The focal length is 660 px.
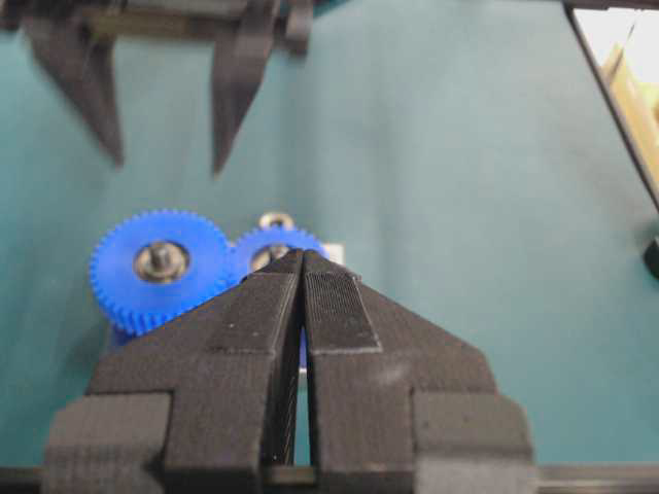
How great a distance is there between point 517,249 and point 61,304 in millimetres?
302

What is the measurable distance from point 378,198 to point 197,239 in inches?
6.09

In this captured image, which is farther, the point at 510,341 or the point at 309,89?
the point at 309,89

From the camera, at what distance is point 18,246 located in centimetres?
42.9

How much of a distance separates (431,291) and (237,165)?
174 mm

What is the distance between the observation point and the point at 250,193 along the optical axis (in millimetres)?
471

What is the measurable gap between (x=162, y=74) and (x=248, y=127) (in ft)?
0.326

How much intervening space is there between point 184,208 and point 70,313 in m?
0.107

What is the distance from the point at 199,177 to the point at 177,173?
0.65 inches

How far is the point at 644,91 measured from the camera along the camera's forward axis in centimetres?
58.3

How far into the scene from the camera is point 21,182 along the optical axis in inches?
18.35

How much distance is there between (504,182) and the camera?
49.6cm

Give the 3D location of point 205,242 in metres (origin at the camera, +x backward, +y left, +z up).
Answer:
(-0.375, 0.064, 0.000)

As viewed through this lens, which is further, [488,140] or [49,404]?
[488,140]

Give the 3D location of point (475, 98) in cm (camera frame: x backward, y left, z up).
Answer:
(-56.0, -13.5, 12.4)

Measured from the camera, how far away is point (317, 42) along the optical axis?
59.9 cm

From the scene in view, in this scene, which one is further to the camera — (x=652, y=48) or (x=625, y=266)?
(x=652, y=48)

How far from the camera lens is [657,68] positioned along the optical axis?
1.993ft

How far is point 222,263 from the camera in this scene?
36.5 centimetres

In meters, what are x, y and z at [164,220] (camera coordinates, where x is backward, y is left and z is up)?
(-0.384, 0.090, 0.013)

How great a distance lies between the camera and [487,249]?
17.77 inches
